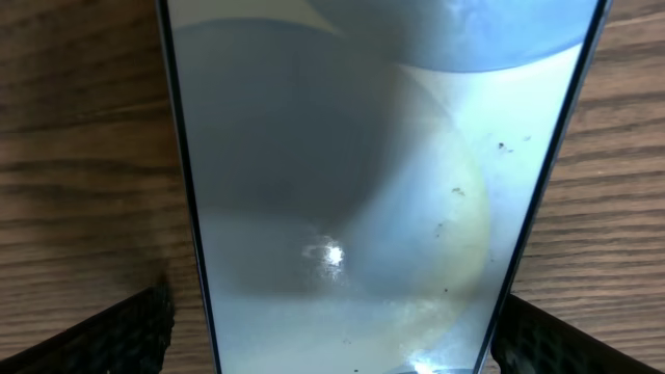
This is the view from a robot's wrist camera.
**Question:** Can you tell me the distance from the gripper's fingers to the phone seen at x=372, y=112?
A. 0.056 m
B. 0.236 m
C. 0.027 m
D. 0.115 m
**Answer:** A

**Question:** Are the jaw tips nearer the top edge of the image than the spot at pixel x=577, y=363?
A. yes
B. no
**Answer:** A

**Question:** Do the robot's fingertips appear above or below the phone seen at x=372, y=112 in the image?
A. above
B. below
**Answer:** B

